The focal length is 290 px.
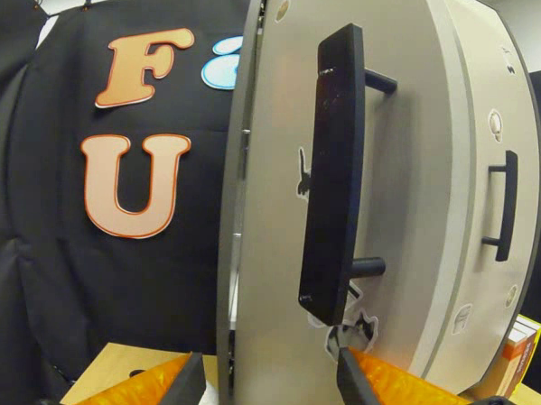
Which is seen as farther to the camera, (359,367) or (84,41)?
(84,41)

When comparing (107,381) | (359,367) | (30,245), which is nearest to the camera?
(359,367)

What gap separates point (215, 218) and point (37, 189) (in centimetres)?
53.8

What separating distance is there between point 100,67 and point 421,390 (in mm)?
1020

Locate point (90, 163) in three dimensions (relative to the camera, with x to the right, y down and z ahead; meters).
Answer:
(-0.495, -0.132, 0.685)

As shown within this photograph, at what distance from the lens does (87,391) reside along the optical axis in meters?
0.391

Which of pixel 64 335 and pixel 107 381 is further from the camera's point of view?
pixel 64 335

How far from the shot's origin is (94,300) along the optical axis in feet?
2.288

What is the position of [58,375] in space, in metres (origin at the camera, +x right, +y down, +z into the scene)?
(-0.702, 0.620, 0.582)

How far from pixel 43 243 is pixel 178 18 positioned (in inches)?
35.66

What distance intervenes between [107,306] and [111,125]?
1.945ft

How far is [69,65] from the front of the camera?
0.675 meters

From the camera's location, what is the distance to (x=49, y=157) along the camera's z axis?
2.147ft

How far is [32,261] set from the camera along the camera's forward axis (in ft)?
1.956

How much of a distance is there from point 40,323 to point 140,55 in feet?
3.174

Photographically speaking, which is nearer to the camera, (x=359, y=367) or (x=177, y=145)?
(x=359, y=367)

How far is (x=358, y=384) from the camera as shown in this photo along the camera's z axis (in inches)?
3.63

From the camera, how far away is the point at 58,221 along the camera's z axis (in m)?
0.677

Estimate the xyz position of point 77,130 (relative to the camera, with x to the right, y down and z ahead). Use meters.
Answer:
(-0.558, -0.252, 0.683)

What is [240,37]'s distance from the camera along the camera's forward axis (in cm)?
75.8

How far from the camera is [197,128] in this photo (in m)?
0.736

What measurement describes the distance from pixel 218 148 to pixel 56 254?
0.592 m

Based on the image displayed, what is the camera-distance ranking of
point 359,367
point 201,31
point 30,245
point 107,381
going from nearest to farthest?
point 359,367
point 107,381
point 30,245
point 201,31
